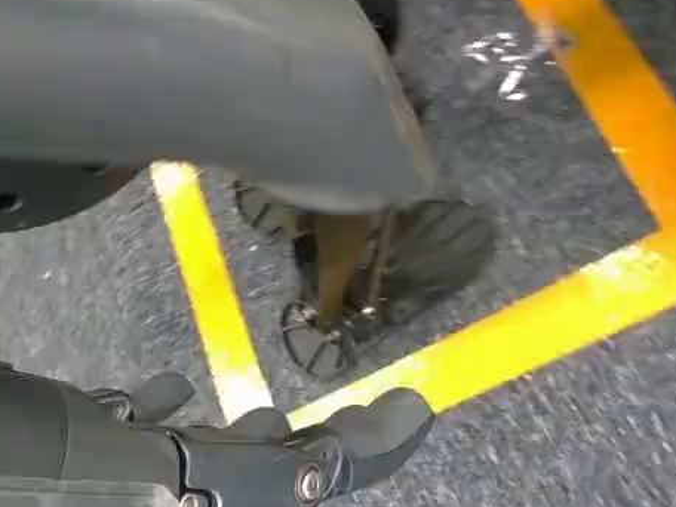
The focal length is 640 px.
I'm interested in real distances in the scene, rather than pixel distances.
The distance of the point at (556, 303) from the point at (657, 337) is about 0.081 meters.
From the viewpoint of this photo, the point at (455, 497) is 0.584 meters away.
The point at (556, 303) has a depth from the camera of 0.594 meters.
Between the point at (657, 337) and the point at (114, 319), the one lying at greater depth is the point at (114, 319).
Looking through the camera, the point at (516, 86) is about 0.664 meters away.
